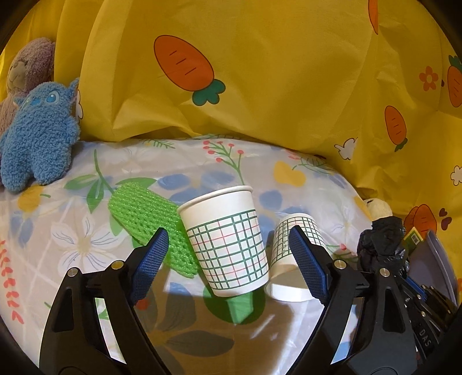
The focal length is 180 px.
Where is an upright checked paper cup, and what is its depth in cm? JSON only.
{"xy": [228, 239], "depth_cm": 11.5}
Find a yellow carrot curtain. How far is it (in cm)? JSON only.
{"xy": [260, 72], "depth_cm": 24.7}
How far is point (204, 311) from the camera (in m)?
0.122
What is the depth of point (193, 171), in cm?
26.0
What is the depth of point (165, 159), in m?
0.263
